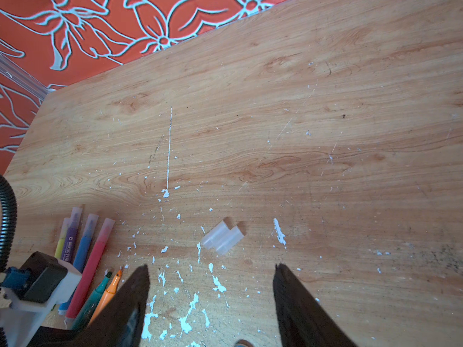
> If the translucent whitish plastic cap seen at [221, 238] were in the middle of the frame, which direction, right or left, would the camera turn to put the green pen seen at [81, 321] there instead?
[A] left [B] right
[A] left
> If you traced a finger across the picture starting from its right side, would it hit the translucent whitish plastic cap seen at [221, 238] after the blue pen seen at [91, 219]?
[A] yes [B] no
[B] no
